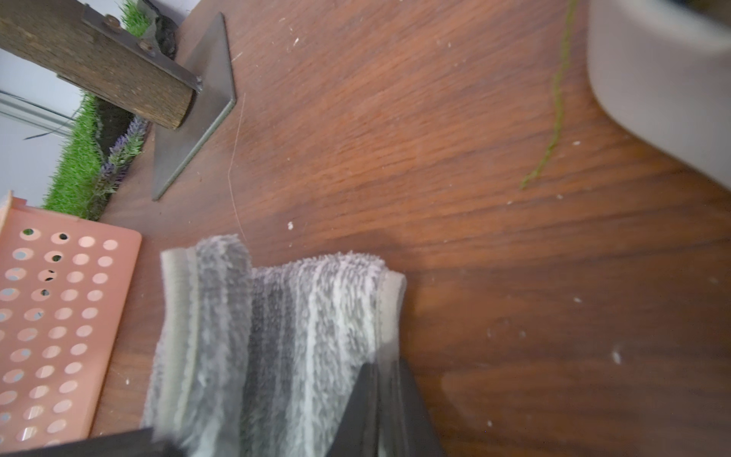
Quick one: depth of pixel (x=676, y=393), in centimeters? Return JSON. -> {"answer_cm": 6.3}
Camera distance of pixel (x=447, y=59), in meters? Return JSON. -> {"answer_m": 0.117}
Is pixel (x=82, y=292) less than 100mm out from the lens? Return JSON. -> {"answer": false}
